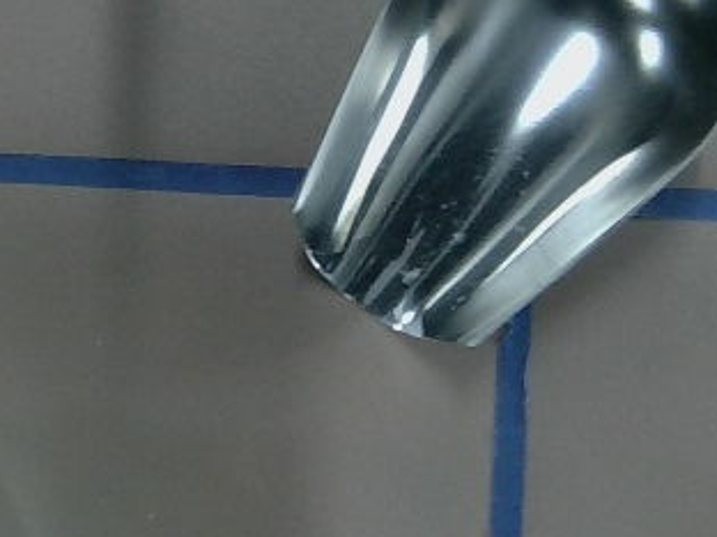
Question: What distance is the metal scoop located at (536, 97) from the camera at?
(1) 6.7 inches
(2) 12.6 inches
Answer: 2

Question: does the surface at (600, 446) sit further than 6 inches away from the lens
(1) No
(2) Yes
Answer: 2

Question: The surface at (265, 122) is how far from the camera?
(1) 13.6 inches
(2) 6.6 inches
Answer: 1

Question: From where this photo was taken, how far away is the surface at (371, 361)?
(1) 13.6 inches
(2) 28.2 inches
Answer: 1

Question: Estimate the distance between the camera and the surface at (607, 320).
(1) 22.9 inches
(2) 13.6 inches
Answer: 2

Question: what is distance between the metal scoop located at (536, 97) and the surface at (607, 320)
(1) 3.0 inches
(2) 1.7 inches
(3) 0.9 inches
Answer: 1

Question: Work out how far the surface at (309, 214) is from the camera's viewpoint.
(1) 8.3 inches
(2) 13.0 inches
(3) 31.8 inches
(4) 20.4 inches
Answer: 2

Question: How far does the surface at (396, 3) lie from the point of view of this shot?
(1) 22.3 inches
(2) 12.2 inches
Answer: 2

